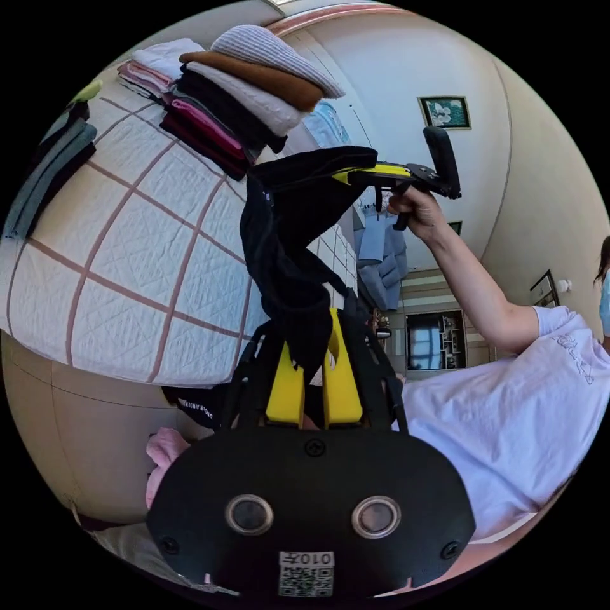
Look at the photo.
Q: What's the camera depth reading for the point at (272, 459)? In cm, please. Roughly is fine.
A: around 4 cm
Q: What is the distance between the camera and the point at (375, 449)? In cm, please. Roughly is fine.
A: around 4 cm
Q: At what distance from the camera does the point at (373, 452) appear? In cm, please. Roughly is fine.
A: around 4 cm
Q: i need the depth for the point at (369, 459)
In cm, please. Roughly is fine.
A: around 4 cm
Q: What distance separates the point at (288, 467) from the point at (373, 452)? In cm, please. Roughly is fine.
A: around 3 cm
